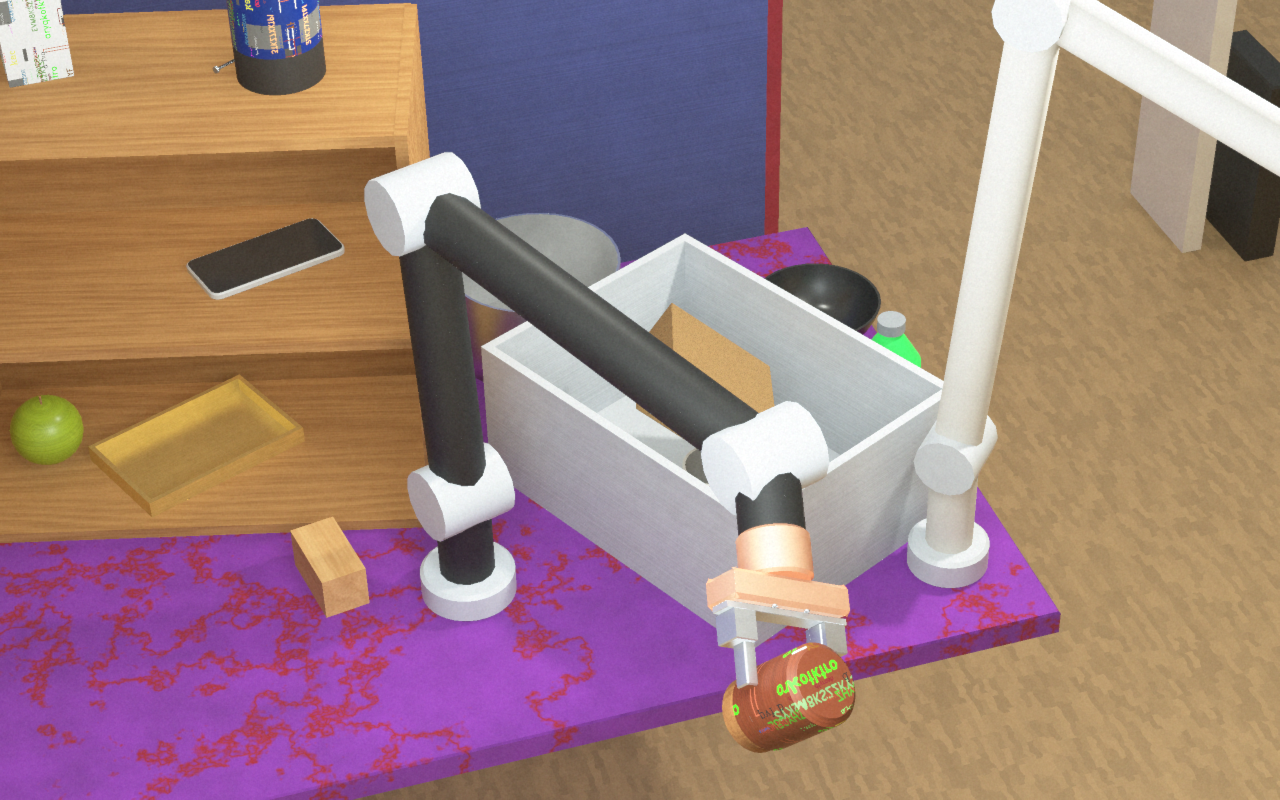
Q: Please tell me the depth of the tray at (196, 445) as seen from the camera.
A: 2.71 m
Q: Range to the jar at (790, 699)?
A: 1.96 m
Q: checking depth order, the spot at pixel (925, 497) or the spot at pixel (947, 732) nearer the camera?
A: the spot at pixel (925, 497)
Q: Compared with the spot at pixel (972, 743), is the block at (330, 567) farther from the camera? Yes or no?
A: no
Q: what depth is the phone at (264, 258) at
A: 2.57 m
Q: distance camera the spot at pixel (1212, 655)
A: 3.60 m
